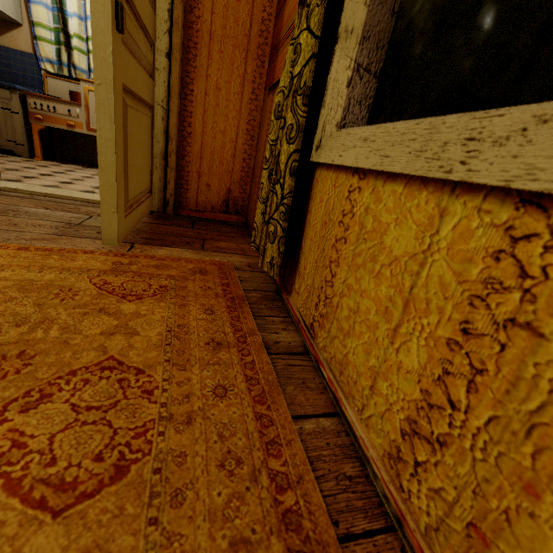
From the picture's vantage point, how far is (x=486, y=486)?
0.37 metres

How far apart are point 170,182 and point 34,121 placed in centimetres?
278

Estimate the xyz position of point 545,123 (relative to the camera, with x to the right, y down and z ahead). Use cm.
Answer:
(33, -18, 33)

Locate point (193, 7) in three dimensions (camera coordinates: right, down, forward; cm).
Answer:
(-56, -183, 188)

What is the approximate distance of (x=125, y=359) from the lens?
74 centimetres

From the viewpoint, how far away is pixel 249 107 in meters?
2.19

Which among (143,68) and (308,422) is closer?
(308,422)

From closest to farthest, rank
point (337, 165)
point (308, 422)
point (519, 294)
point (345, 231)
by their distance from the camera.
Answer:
point (519, 294)
point (308, 422)
point (345, 231)
point (337, 165)

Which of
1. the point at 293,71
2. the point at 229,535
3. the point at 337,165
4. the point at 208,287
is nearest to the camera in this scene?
the point at 229,535

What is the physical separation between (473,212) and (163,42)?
2.36m

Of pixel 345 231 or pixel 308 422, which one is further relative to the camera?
pixel 345 231

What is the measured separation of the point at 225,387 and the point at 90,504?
33 cm

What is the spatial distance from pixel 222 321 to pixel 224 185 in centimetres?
171

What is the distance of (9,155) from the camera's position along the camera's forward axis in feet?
11.5

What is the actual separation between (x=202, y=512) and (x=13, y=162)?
4.32m

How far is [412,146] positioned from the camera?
54 centimetres

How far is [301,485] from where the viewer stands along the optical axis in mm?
537

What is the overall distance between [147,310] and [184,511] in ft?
2.14

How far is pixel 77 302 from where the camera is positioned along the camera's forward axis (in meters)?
0.94

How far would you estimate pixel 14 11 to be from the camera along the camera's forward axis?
11.0 feet

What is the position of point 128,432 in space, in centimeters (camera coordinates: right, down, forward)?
(-30, 32, 57)

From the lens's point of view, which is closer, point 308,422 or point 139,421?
point 139,421

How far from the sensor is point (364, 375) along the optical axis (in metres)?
0.65
